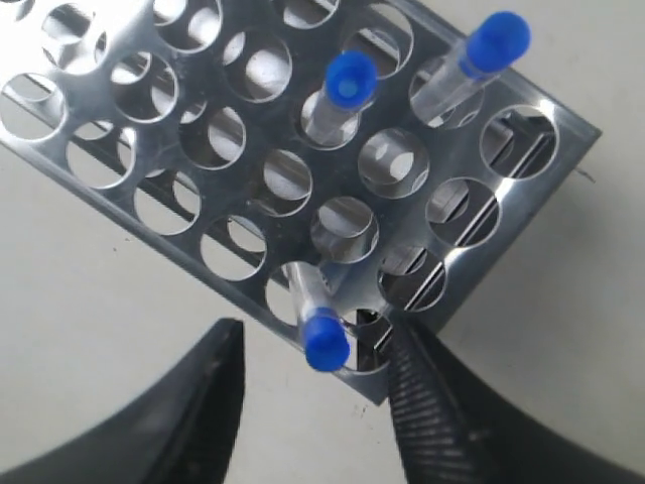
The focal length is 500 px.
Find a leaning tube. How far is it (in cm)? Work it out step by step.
Location: (314, 304)
Edge pixels: (297, 321), (335, 310)
Span in pixels = √((335 − 297)² + (321 − 310)²) = 40 px
Real span ≈ 1.1 cm
Distance = focal length × real span / span in pixels = 500 × 1.1 / 40 = 13.8 cm
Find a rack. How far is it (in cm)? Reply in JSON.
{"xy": [122, 193], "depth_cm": 16.0}
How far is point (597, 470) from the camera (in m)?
0.06
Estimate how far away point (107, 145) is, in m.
0.19
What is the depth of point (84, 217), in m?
0.25
